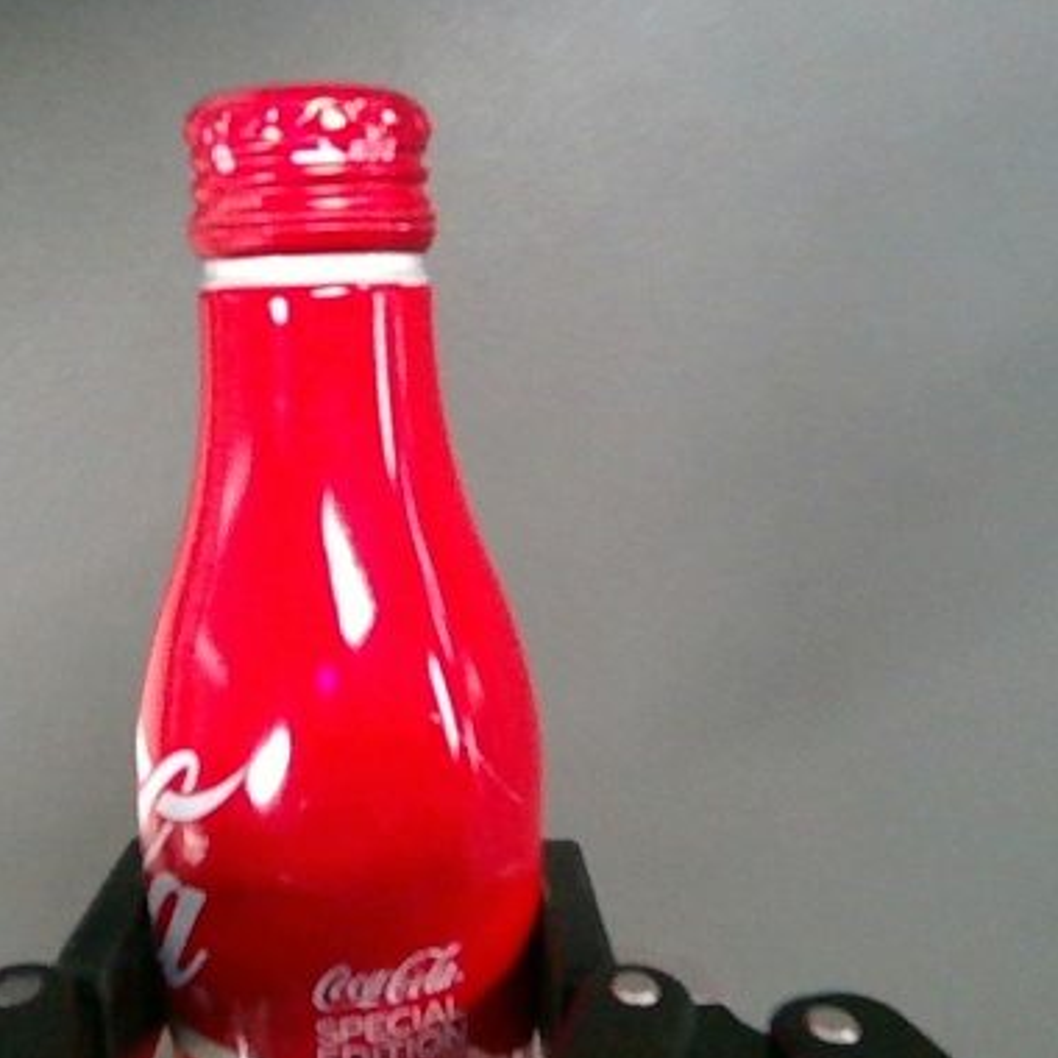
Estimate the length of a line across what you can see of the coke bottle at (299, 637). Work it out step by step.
Real size: about 4.4 cm
Endpoints: (154, 637), (516, 637)
Apparent size = 516 - 154 = 362 px
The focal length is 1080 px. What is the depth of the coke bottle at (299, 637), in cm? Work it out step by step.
Depth = focal length * real size / apparent size = 1080 * 4.4 / 362 = 13.1 cm
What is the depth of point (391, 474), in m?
0.12
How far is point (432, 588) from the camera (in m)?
0.12
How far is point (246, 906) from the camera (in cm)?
12.3
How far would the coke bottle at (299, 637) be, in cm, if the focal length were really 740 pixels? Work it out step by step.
Depth = focal length * real size / apparent size = 740 * 4.4 / 362 = 9.0 cm
